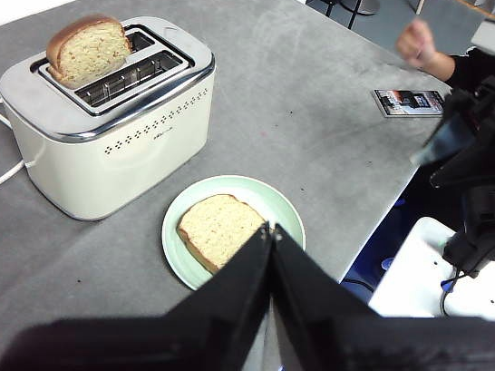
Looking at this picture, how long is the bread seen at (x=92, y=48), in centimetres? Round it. Approx. 10 centimeters.
